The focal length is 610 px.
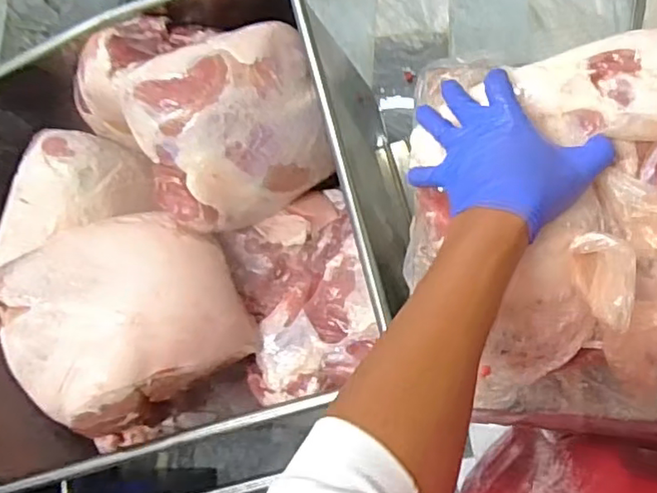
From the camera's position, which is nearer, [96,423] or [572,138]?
[572,138]

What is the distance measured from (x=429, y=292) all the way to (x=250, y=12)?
0.814 m

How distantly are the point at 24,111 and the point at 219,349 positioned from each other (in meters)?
0.608

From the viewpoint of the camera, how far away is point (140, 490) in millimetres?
1575

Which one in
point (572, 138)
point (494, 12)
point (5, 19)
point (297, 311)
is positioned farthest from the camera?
point (5, 19)

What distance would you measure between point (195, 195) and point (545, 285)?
547mm

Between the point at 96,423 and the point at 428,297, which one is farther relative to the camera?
the point at 96,423

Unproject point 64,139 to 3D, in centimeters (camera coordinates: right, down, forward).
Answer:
(-40.9, -16.9, 102.2)

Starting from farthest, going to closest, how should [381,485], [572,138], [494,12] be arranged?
[494,12], [572,138], [381,485]

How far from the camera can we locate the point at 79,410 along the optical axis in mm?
826

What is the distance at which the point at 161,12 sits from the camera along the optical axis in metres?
1.006

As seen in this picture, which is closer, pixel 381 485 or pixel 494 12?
pixel 381 485

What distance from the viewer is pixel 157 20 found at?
99.2 cm

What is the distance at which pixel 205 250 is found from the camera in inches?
35.99

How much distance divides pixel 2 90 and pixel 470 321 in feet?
3.354

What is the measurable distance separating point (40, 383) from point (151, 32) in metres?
0.524

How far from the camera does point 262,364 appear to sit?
956 mm

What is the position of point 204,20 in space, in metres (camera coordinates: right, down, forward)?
(-0.200, -0.373, 1.030)

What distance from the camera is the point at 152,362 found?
834 millimetres

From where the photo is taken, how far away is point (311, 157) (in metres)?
0.892

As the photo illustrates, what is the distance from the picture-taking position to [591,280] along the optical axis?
460 millimetres

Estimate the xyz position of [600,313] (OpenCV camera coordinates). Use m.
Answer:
(0.204, 0.051, 0.439)

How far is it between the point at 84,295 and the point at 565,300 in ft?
2.095
